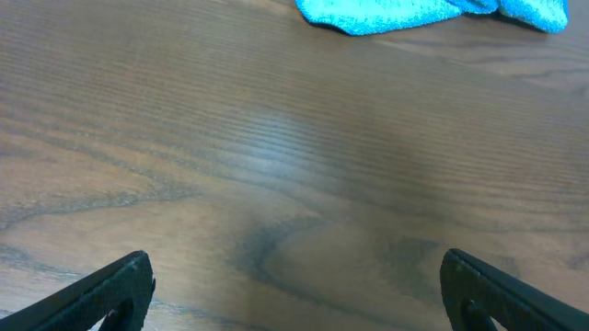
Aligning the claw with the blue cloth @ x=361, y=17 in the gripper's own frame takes 6.1 cm to the right and 8.1 cm up.
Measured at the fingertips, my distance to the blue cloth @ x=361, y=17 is 24.8 cm.
